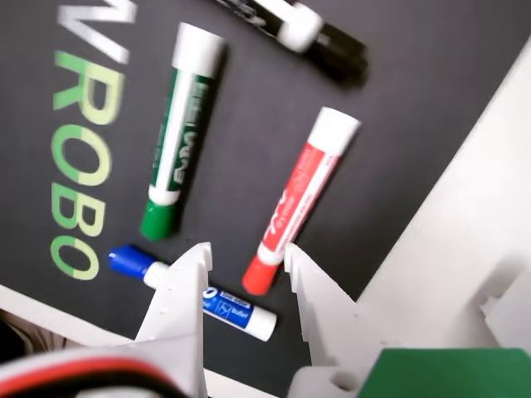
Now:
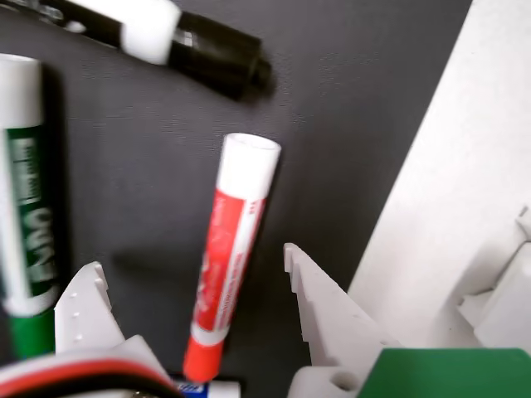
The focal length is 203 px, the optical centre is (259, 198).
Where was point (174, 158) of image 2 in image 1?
[282, 118]
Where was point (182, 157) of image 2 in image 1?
[287, 118]
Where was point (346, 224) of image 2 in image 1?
[393, 198]
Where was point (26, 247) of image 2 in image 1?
[178, 154]
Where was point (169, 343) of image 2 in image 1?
[227, 261]
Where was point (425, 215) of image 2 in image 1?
[465, 207]
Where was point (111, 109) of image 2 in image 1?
[254, 78]
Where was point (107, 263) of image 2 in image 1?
[211, 184]
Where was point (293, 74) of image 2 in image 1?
[382, 73]
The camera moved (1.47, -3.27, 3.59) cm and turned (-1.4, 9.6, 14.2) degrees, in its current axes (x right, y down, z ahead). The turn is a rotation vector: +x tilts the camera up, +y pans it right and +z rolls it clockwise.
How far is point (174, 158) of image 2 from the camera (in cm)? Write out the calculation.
In image 1: (282, 118)
Lens distortion: small
Corrected for the turn = (282, 118) rotated by (1.4, -9.6, -14.2) degrees = (227, 113)
Disparity in x = 227 - 174 = 53 px
Pixels from centre = 227 - 259 = -32 px
Depth = (focal length * move right - pixels from centre * move ahead) / disparity = (203 * 1.47 - (-32) * 3.59) / 53 = (298.41 - (-114.88)) / 53 = 413.29 / 53 = 7.8 cm
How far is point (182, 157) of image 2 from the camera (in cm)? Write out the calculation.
In image 1: (287, 118)
Lens distortion: small
Corrected for the turn = (287, 118) rotated by (1.4, -9.6, -14.2) degrees = (232, 112)
Disparity in x = 232 - 182 = 50 px
Pixels from centre = 232 - 259 = -27 px
Depth = (focal length * move right - pixels from centre * move ahead) / disparity = (203 * 1.47 - (-27) * 3.59) / 50 = (298.41 - (-96.93)) / 50 = 395.34 / 50 = 7.9 cm
